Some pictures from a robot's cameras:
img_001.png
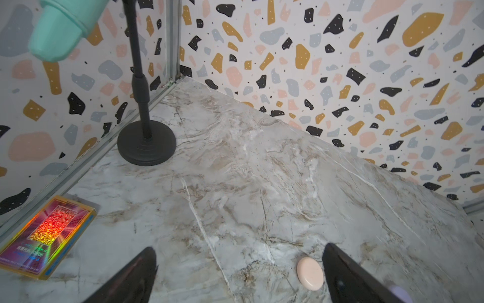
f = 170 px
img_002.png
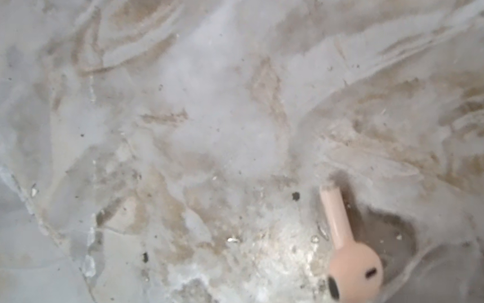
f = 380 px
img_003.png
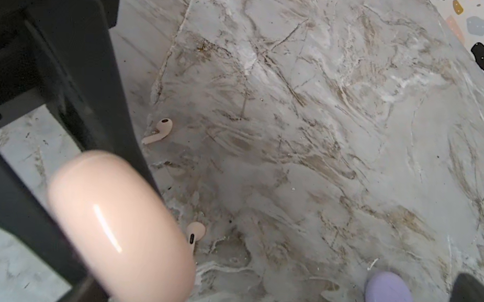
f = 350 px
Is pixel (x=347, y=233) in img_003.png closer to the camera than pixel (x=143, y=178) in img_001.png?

no

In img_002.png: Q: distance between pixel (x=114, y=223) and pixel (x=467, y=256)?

about 12.5 cm

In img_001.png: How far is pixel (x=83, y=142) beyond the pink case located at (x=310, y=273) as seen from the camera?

about 5.2 cm

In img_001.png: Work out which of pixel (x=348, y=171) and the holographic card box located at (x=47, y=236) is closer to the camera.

the holographic card box located at (x=47, y=236)

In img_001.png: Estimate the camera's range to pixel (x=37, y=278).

about 21.0 cm

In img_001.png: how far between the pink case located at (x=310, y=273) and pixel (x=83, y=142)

about 51.8 cm

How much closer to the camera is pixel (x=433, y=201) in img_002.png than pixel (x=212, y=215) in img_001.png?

23.6 cm

